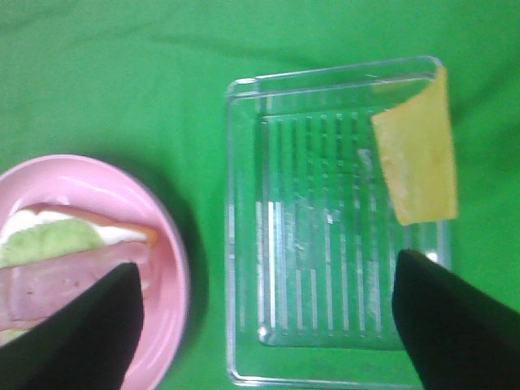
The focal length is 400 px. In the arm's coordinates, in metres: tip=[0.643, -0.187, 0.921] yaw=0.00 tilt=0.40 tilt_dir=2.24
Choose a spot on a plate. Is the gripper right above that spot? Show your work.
Plate: pixel (85, 183)
Where the gripper would land: (318, 210)
Error right in the image ≈ -0.189 m
Error up in the image ≈ 0.016 m
Image right, in the arm's axes = (cos(yaw), sin(yaw)) = (cos(0.00), sin(0.00)) = (1.000, 0.000)
Image up, in the arm's axes = (-sin(yaw), cos(yaw)) = (0.000, 1.000)
Move = error right × image right + error up × image up = -0.189 × (1.000, 0.000) + 0.016 × (0.000, 1.000) = (-0.189, 0.016) m
New position = tip + move = (0.643, -0.187) + (-0.189, 0.016) = (0.454, -0.171) m
Length of the move = √((-0.189)² + 0.016²) = 0.190 m
Lined up (within 0.02 m)? 0.190 ≥ 0.02, so no
